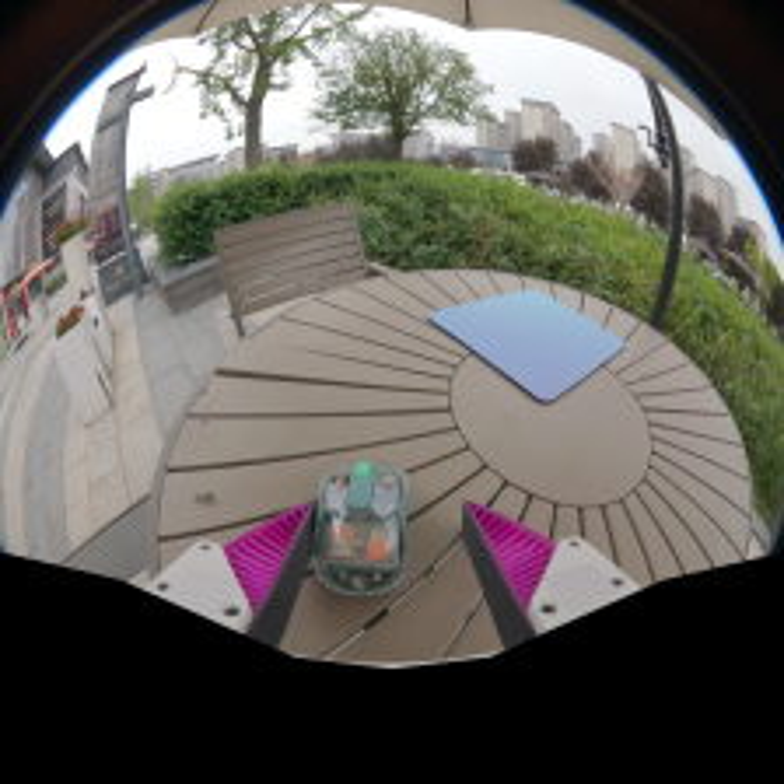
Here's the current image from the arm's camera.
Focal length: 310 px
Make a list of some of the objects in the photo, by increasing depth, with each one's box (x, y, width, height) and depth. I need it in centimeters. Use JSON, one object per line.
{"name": "blue mouse pad", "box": [427, 290, 199, 112], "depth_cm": 37.8}
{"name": "brown wooden chair", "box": [214, 203, 174, 133], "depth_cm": 86.2}

